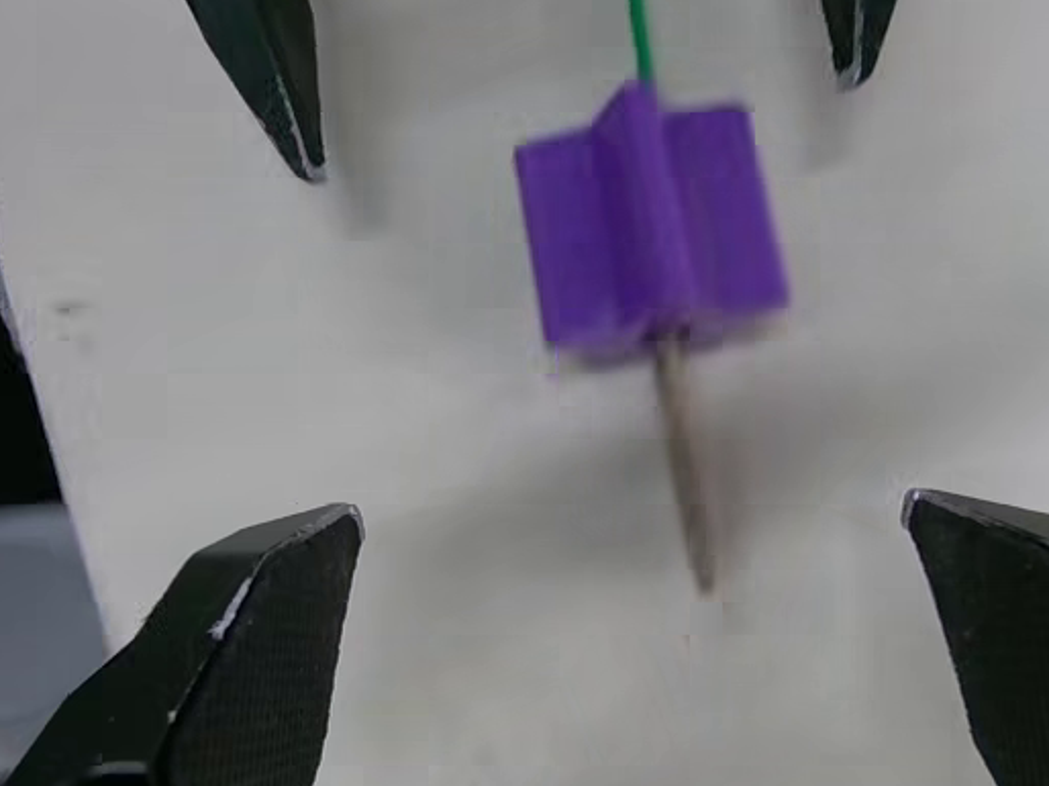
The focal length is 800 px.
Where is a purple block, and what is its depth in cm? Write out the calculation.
Location: (652, 237)
Edges: (624, 87), (669, 332)
Apparent span = sqrt((669 - 624)^2 + (332 - 87)^2) = 249 px
Real span ≈ 3.5 cm
Distance = focal length * real span / apparent span = 800 * 3.5 / 249 = 11.2 cm
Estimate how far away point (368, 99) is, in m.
0.137
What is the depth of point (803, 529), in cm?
12.4
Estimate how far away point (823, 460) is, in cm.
12.5
